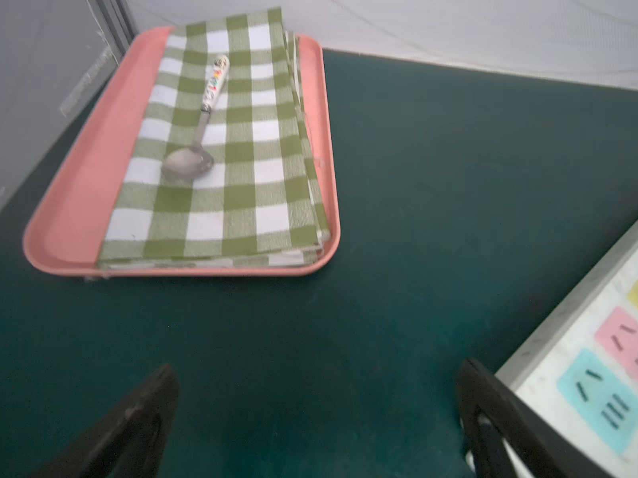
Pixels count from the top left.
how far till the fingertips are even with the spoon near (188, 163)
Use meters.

approx. 0.158 meters

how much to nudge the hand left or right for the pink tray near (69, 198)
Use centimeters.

18.5 centimeters to the left

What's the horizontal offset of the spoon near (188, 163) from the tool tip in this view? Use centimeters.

9.7 centimeters to the left

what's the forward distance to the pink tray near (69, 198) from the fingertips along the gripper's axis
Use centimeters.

approx. 13.5 centimeters

